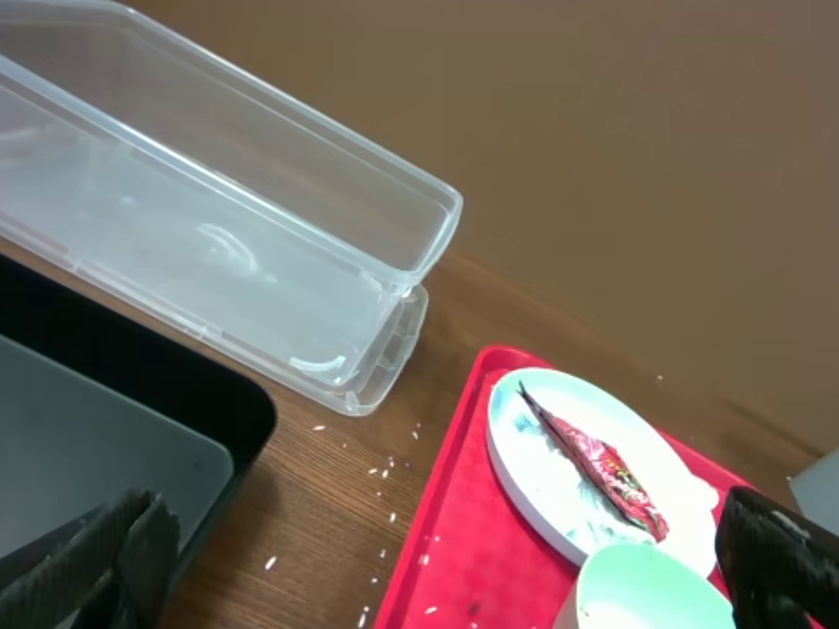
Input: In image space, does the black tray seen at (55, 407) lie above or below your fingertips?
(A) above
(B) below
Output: (A) above
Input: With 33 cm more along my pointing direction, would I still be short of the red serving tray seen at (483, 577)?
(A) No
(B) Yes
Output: (A) No
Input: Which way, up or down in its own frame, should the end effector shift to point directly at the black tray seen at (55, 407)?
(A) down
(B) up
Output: (A) down
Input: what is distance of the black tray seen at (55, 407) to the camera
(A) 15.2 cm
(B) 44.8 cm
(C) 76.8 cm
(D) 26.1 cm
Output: (D) 26.1 cm
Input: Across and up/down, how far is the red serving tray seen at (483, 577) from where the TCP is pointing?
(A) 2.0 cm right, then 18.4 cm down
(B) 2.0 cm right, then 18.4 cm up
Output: (A) 2.0 cm right, then 18.4 cm down
